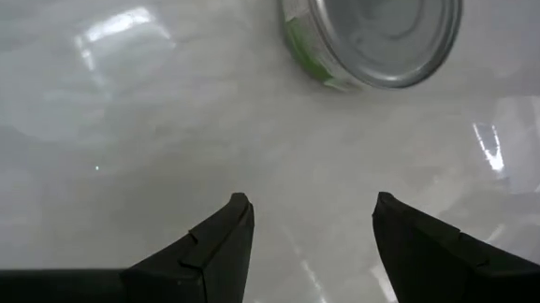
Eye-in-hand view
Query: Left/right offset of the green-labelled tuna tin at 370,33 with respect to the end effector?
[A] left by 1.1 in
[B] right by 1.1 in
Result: B
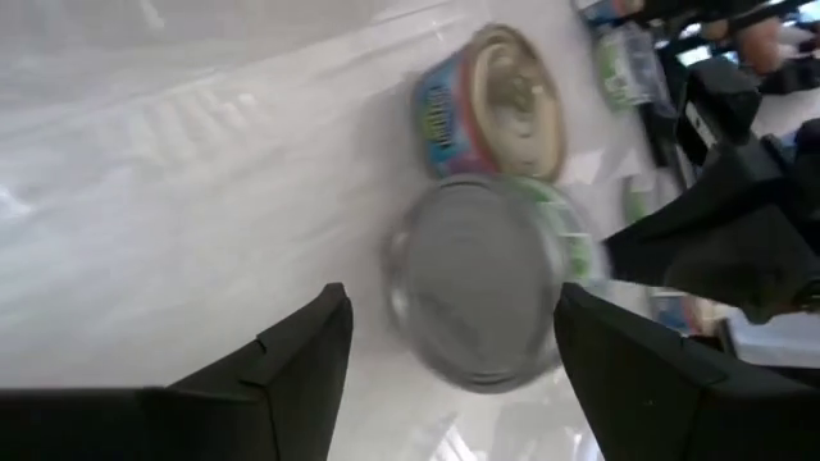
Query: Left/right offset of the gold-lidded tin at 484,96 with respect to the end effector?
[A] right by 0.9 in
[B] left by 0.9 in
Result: A
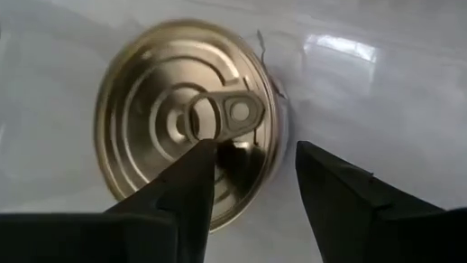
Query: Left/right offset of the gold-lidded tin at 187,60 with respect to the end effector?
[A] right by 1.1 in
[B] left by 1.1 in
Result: B
